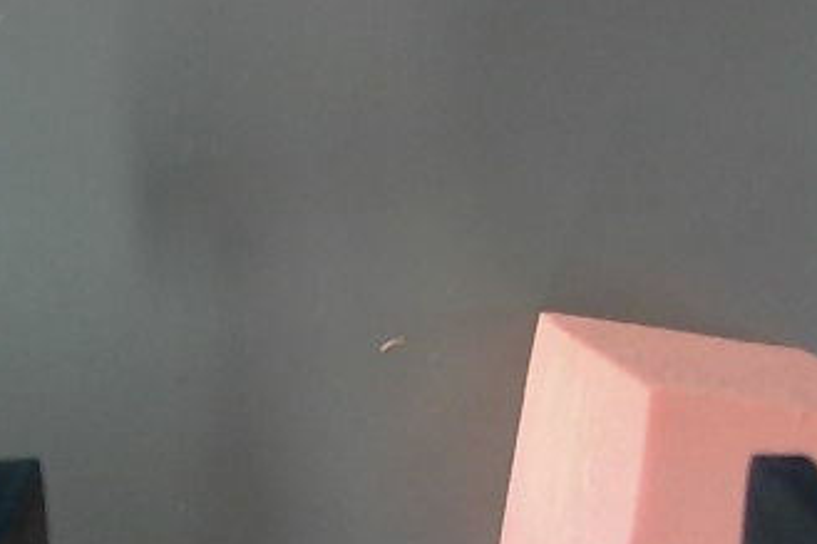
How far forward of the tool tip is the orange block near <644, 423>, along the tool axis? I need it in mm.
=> 47 mm
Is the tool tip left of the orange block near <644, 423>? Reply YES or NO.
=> YES
